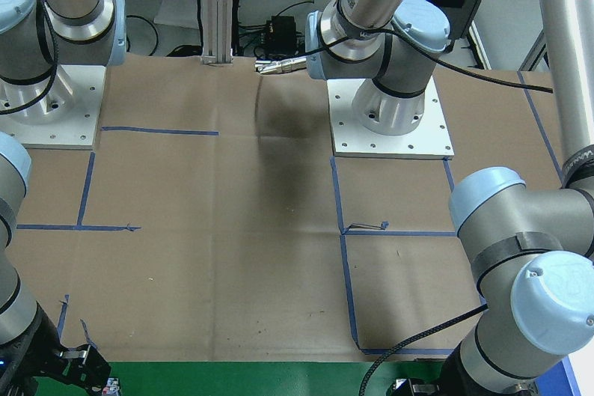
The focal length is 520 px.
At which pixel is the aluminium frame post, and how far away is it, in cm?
(217, 16), 108.9 cm
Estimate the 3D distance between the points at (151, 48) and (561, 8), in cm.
200.8
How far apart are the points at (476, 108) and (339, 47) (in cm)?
45.0
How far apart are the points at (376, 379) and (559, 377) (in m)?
0.259
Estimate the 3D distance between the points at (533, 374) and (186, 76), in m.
0.968
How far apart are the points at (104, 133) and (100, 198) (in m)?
0.170
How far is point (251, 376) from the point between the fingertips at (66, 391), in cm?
25.6
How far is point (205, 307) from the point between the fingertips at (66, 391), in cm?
28.2
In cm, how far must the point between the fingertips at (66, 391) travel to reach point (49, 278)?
28.8
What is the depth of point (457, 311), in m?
0.906
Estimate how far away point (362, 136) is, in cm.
108.8
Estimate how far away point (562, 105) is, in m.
0.551
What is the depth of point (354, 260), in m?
0.960
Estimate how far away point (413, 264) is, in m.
0.960
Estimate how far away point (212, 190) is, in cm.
102.1
